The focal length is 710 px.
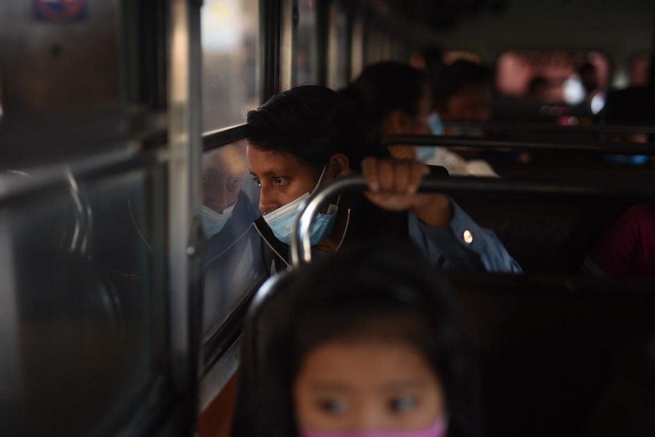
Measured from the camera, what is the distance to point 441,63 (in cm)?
476

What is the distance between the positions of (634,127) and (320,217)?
1.77m

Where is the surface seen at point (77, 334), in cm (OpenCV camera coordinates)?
(-52, 24, 149)

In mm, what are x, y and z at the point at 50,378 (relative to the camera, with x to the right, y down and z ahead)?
(-559, 322, 1436)

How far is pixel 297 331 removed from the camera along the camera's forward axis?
0.84 metres

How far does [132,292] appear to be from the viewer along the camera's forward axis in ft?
5.50

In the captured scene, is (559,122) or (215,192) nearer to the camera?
(215,192)

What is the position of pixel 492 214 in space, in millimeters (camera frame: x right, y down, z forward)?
(475, -13, 2047)

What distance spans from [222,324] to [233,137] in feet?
1.83

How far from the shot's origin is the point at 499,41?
10344mm

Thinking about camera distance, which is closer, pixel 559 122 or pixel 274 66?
pixel 274 66

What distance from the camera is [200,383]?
1.77 metres

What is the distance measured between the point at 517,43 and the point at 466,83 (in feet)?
22.7

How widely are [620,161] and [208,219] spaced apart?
2281 mm

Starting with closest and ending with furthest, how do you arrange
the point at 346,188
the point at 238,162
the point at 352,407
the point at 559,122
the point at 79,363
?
the point at 352,407 → the point at 346,188 → the point at 79,363 → the point at 238,162 → the point at 559,122

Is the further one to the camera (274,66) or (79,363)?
(274,66)

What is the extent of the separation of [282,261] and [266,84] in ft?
2.76

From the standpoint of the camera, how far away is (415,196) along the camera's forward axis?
1.18 m

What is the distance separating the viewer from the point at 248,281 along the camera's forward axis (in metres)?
2.37

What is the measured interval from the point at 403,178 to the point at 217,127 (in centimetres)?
97

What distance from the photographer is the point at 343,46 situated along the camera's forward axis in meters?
5.16

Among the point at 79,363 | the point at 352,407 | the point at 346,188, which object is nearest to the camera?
the point at 352,407

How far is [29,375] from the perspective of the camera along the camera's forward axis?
134cm
